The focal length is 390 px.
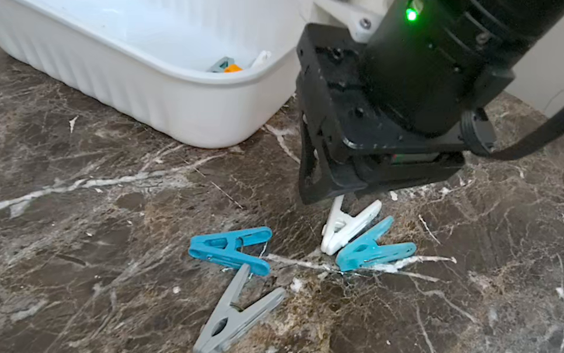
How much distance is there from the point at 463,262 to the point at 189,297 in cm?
18.5

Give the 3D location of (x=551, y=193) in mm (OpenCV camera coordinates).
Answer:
(246, 13, 327)

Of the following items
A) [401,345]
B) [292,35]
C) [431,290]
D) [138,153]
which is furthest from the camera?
[292,35]

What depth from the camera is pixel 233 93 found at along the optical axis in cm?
27.4

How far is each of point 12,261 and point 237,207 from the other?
0.12 metres

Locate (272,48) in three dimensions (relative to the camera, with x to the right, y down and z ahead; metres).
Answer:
(-0.005, -0.109, 0.394)

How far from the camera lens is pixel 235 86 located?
270mm

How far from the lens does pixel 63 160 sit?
0.29 metres

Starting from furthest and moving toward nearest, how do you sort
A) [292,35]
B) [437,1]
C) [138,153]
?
[292,35]
[138,153]
[437,1]

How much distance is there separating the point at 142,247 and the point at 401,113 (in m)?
0.17

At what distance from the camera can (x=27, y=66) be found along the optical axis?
35.7 centimetres

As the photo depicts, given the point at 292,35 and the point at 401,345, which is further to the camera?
the point at 292,35

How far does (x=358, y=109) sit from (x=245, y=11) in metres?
0.25

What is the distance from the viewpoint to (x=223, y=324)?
208 mm

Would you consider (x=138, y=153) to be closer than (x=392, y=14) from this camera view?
No

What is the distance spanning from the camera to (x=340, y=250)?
259 millimetres

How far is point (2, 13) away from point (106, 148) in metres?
0.11

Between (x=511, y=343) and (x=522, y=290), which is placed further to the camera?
(x=522, y=290)

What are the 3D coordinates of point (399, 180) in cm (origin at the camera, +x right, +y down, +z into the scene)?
(7.0, 0.3, 22.5)

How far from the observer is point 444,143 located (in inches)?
7.38

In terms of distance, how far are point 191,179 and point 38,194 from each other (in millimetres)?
88

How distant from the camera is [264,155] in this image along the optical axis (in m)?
0.32

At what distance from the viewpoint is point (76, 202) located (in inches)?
10.46
